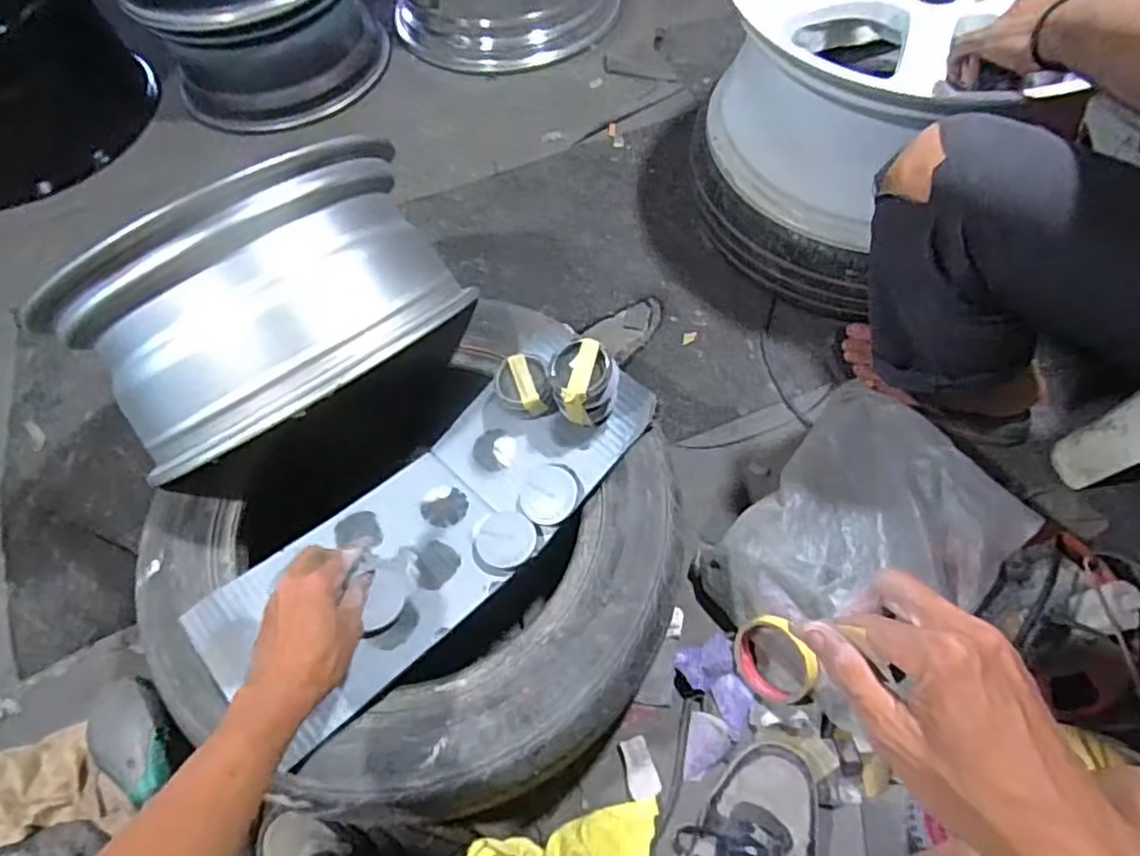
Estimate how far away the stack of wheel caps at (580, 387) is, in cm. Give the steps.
Endpoints: (584, 338), (584, 426)
Real size ≈ 8.7 cm
Apparent size = 426 − 338 = 88 px
Focal length ≈ 660 px
Depth = focal length × real size / apparent size = 660 × 8.7 / 88 = 65.2 cm
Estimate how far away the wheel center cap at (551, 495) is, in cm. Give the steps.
Endpoints: (549, 463), (549, 526)
Real size ≈ 6.2 cm
Apparent size = 526 − 463 = 63 px
Depth = focal length × real size / apparent size = 660 × 6.2 / 63 = 65.0 cm
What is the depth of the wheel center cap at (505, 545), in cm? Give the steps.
Endpoints: (473, 540), (538, 540)
Real size ≈ 6.3 cm
Apparent size = 538 − 473 = 65 px
Depth = focal length × real size / apparent size = 660 × 6.3 / 65 = 64.0 cm
